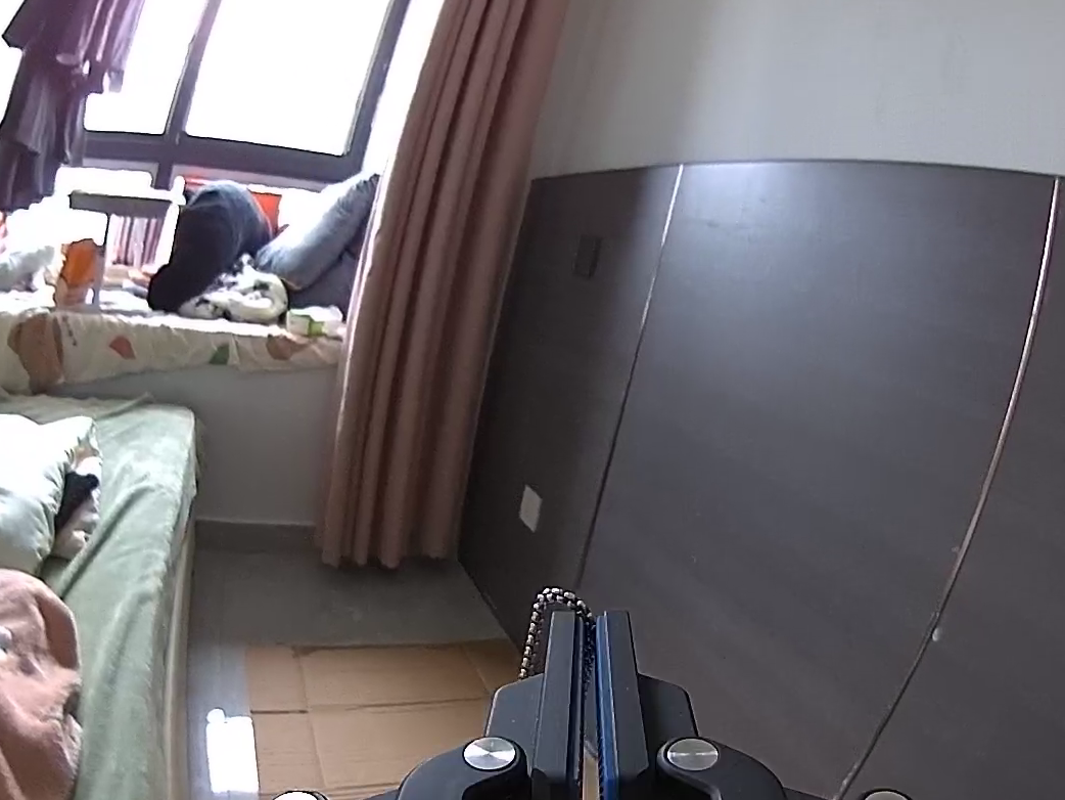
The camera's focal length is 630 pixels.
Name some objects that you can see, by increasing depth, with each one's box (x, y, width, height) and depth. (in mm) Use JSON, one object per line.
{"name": "dark hanging clothes", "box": [147, 181, 125, 132], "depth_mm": 1597}
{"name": "gray pillow", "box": [254, 173, 125, 118], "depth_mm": 1682}
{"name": "gray pillow", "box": [289, 247, 70, 67], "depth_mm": 1684}

